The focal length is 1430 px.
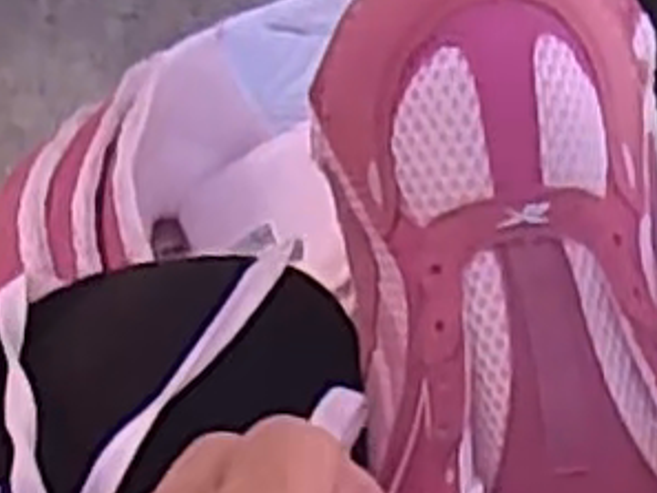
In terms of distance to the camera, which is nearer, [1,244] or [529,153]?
[529,153]

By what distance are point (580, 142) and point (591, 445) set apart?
0.077 m

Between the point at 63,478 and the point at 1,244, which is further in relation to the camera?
the point at 1,244

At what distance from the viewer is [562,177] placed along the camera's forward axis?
0.354 m

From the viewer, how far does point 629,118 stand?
1.235ft

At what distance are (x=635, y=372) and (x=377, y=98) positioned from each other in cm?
9.4

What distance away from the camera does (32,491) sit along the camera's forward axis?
1.151 feet

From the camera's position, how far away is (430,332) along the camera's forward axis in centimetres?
35.2

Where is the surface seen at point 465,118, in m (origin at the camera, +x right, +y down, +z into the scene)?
(0.034, -0.031, 0.350)

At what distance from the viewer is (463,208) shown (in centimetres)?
35.0

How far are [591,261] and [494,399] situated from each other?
4.2 centimetres

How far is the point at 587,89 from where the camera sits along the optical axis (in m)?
0.362

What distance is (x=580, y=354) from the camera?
33.8cm

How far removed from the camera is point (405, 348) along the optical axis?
1.209 feet

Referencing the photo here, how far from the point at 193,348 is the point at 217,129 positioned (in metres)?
0.203

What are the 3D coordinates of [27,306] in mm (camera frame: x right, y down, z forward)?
(-85, 17, 418)

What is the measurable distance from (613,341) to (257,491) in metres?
0.115

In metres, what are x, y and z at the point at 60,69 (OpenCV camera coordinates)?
(-0.143, -0.095, 0.792)

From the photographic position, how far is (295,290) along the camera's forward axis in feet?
1.419

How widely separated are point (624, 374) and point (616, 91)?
77mm
